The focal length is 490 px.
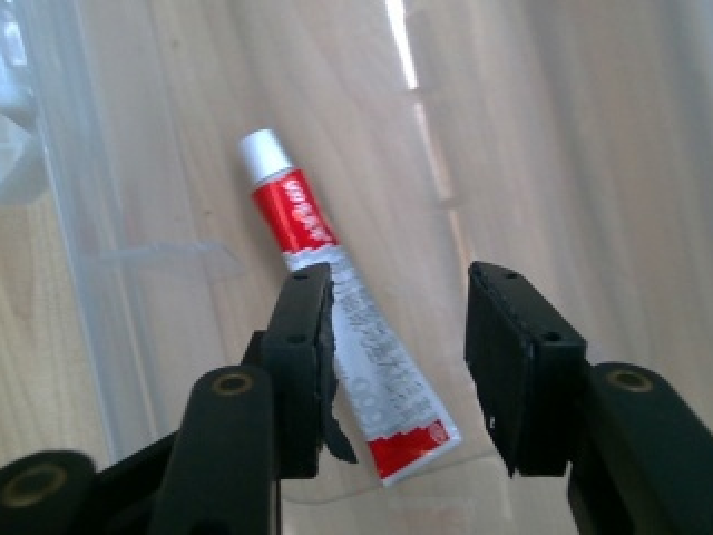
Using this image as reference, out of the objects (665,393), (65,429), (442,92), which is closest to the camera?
(665,393)

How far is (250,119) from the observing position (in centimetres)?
18.6

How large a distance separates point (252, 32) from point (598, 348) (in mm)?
191

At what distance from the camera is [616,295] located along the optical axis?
0.674 ft

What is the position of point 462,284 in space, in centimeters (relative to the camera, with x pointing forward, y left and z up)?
(19.6, -4.3, -0.7)

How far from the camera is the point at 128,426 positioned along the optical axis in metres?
0.174

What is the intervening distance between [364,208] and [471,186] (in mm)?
46

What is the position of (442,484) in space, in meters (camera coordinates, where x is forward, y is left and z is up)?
(0.190, -0.034, -0.086)

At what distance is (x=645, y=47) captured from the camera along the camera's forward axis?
0.213 m

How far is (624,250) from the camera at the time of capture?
207 millimetres

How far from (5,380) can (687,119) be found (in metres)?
0.294

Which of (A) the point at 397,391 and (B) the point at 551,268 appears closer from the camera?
(A) the point at 397,391

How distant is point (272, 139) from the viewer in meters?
0.176

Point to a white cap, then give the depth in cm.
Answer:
[266,154], 17.3 cm

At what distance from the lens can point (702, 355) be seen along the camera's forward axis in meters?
0.210

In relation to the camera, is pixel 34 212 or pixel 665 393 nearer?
pixel 665 393

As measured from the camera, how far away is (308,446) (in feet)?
0.244

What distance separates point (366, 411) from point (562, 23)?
18.2 centimetres
